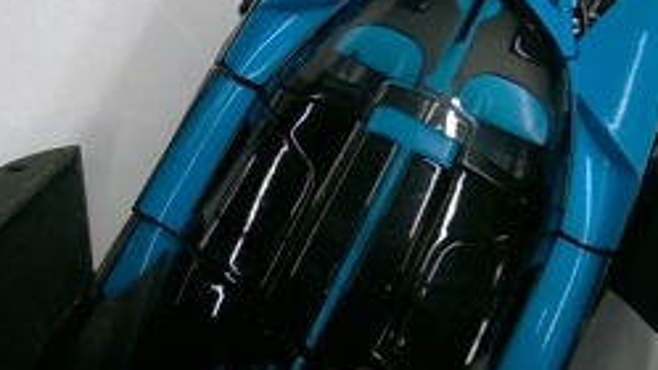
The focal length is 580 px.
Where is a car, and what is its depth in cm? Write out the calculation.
Position in the image: (360, 257)
Edge pixels: (191, 111), (595, 295)
Apparent size = sqrt((595 - 191)^2 + (295 - 111)^2) = 444 px
True size ≈ 5.5 cm
Distance from the camera = focal length * true size / apparent size = 580 * 5.5 / 444 = 7.2 cm
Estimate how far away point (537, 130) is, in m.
0.07
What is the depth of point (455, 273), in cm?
6.7
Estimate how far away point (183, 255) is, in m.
0.07
